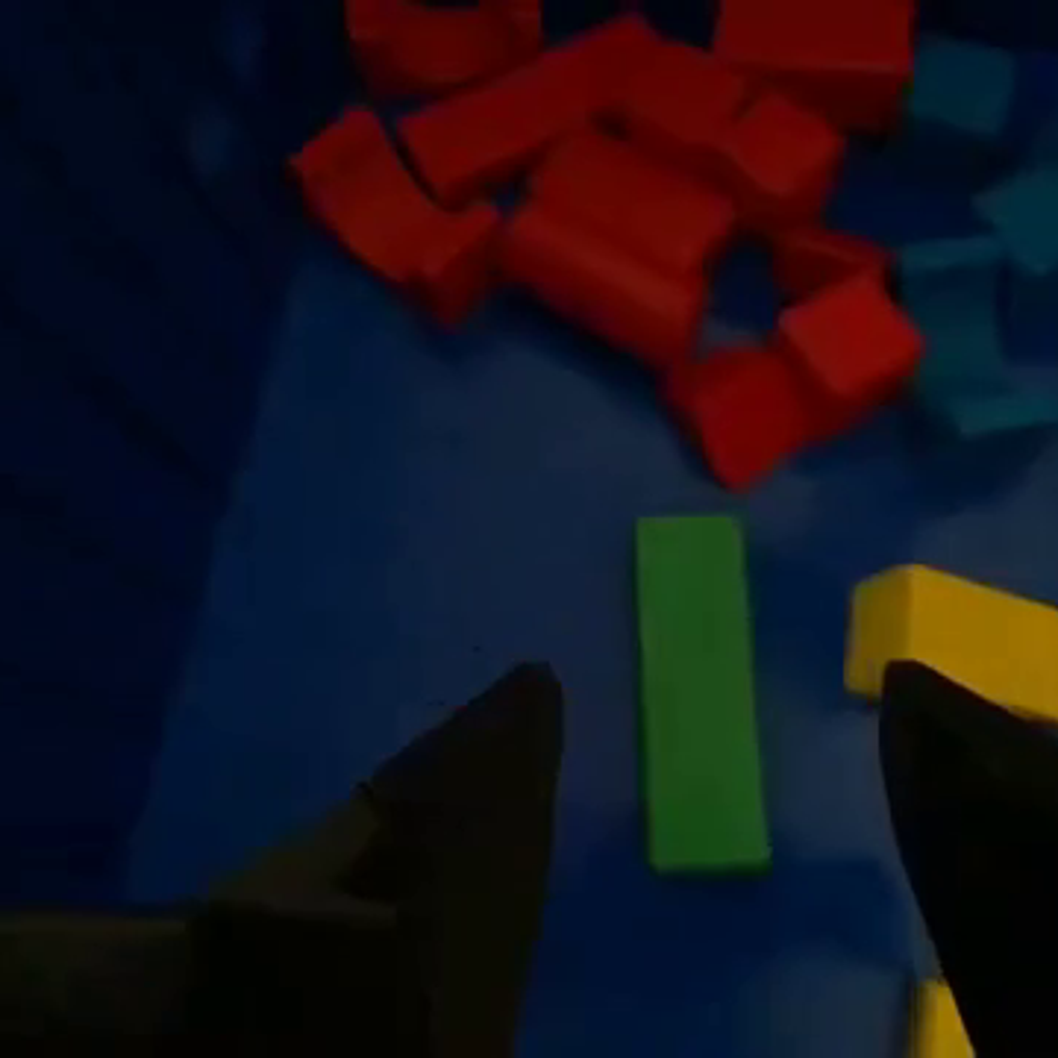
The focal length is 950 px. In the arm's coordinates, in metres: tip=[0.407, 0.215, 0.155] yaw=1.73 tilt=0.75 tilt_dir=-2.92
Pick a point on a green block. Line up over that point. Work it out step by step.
Green block: at (706, 821)
Spot straight below the gripper: (718, 828)
Offset right in the picture ≈ -0.003 m
Offset up in the picture ≈ 0.001 m
Picture right, in the arm's axes = (cos(yaw), sin(yaw)) = (cos(1.73), sin(1.73)) = (-0.159, 0.987)
Picture up, in the arm's axes = (-sin(yaw), cos(yaw)) = (-0.987, -0.159)
Move = offset right × picture right + offset up × picture up = -0.003 × (-0.159, 0.987) + 0.001 × (-0.987, -0.159) = (-0.001, -0.003) m
Goal = tip + move = (0.407, 0.215) + (-0.001, -0.003) = (0.406, 0.212) m
Length of the move = √((-0.001)² + (-0.003)²) = 0.003 m
Lined up before the move (within 0.02 m)? 0.003 < 0.02, so yes
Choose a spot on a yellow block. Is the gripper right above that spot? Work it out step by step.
Yellow block: at (1000, 642)
Spot straight below the gripper: (718, 828)
Offset right in the picture ≈ 0.073 m
Offset up in the picture ≈ 0.045 m
Picture right, in the arm's axes = (cos(yaw), sin(yaw)) = (cos(1.73), sin(1.73)) = (-0.159, 0.987)
Picture up, in the arm's axes = (-sin(yaw), cos(yaw)) = (-0.987, -0.159)
Move = offset right × picture right + offset up × picture up = 0.073 × (-0.159, 0.987) + 0.045 × (-0.987, -0.159) = (-0.056, 0.065) m
Goal = tip + move = (0.407, 0.215) + (-0.056, 0.065) = (0.351, 0.280) m
Length of the move = √((-0.056)² + 0.065²) = 0.086 m
Lined up (within 0.02 m)? 0.086 ≥ 0.02, so no
